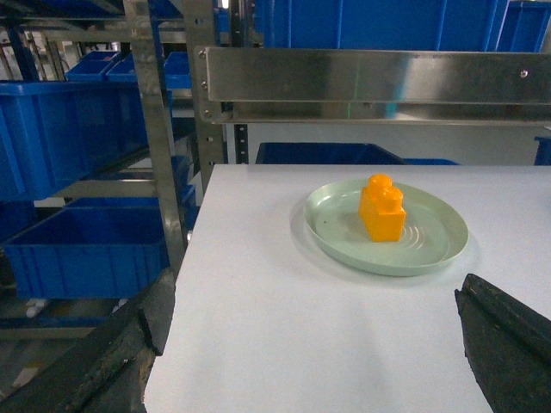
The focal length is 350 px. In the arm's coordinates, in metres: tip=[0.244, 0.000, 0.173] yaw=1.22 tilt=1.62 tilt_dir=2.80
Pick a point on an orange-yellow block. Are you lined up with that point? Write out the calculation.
Orange-yellow block: at (381, 212)
Spot straight below the gripper: below the image
Gap right in the image ~ 0.093 m
Gap up in the image ~ 0.244 m
Image right, in the arm's axes = (cos(yaw), sin(yaw)) = (cos(1.22), sin(1.22)) = (0.344, 0.939)
Image up, in the arm's axes = (-sin(yaw), cos(yaw)) = (-0.939, 0.344)
Move = gap right * image right + gap up * image up = 0.093 * (0.344, 0.939) + 0.244 * (-0.939, 0.344) = (-0.197, 0.171) m
New position = tip + move = (0.244, 0.000) + (-0.197, 0.171) = (0.047, 0.171) m
Length of the move = sqrt((-0.197)**2 + 0.171**2) = 0.261 m
Lined up (within 0.02 m)? 0.261 >= 0.02, so no
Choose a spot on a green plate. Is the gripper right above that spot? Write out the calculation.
Green plate: at (435, 236)
Spot straight below the gripper: below the image
Gap right in the image ~ 0.160 m
Gap up in the image ~ 0.255 m
Image right, in the arm's axes = (cos(yaw), sin(yaw)) = (cos(1.22), sin(1.22)) = (0.344, 0.939)
Image up, in the arm's axes = (-sin(yaw), cos(yaw)) = (-0.939, 0.344)
Move = gap right * image right + gap up * image up = 0.160 * (0.344, 0.939) + 0.255 * (-0.939, 0.344) = (-0.184, 0.238) m
New position = tip + move = (0.244, 0.000) + (-0.184, 0.238) = (0.060, 0.238) m
Length of the move = sqrt((-0.184)**2 + 0.238**2) = 0.301 m
Lined up (within 0.02 m)? 0.301 >= 0.02, so no
